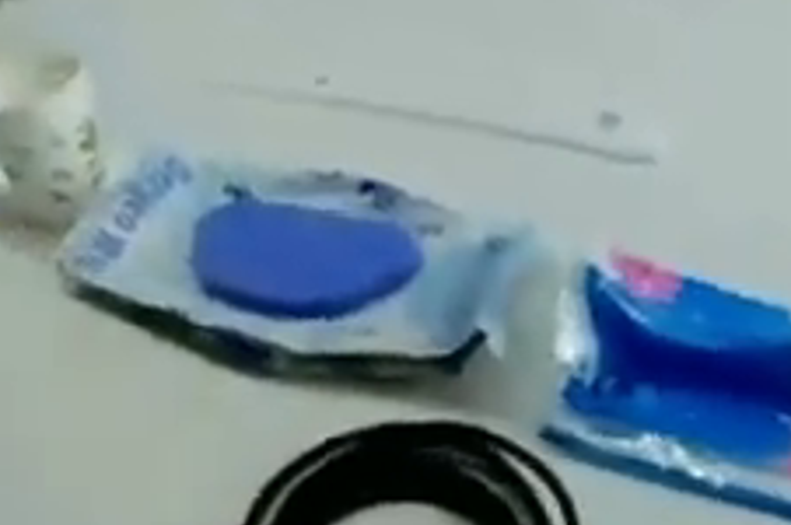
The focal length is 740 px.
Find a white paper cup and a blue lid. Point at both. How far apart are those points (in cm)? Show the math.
White paper cup: at (47, 103), depth ~ 34.8 cm
Blue lid: at (274, 260), depth ~ 33.5 cm
Gap across the image ~ 14.1 cm
Depth gap = 34.8 - 33.5 = 1.3 cm
Distance = sqrt(gap across the image**2 + depth gap**2) = sqrt(14.1**2 + 1.3**2) = 14.2 cm
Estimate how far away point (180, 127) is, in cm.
47.3
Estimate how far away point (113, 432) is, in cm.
28.3
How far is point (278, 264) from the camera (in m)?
0.333
